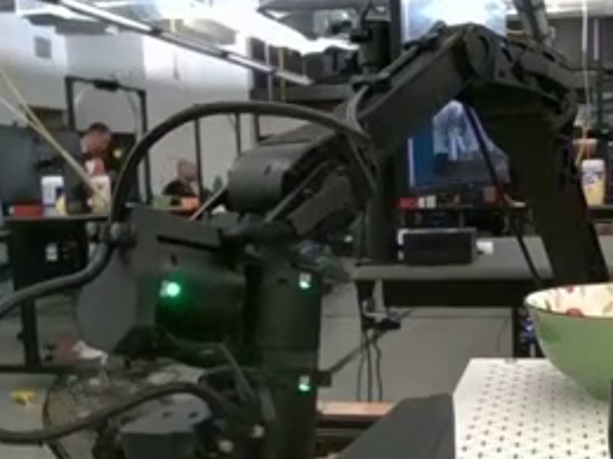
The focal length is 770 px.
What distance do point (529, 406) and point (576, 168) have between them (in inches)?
11.36

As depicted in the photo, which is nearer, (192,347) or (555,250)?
(192,347)

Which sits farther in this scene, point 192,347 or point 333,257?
point 333,257

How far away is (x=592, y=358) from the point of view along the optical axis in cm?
37.5

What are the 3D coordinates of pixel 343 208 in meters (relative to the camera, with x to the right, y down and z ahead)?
(0.022, -0.012, 0.447)

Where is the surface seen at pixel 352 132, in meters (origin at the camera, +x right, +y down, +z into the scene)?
(0.029, -0.057, 0.458)

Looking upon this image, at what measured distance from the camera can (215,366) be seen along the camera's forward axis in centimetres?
41.4

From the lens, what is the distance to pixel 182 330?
40.6 centimetres

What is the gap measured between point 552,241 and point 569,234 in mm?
18

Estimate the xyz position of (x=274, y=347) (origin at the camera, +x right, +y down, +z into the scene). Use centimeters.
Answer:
(-1.6, 6.6, 43.3)

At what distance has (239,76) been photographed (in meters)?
6.239

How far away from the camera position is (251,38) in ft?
19.803

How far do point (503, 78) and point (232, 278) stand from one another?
0.263m

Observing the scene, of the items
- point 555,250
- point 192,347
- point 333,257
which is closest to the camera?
point 192,347

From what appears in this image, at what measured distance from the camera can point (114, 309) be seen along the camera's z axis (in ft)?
1.333

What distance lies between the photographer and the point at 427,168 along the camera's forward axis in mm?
1213

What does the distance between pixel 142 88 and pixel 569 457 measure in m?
6.053

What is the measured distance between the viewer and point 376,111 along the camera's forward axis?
1.627ft

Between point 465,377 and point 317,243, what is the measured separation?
131mm

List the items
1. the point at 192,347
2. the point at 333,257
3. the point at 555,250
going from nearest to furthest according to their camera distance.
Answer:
the point at 192,347 < the point at 333,257 < the point at 555,250

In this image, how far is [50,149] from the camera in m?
4.680

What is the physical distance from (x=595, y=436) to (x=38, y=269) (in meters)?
4.696
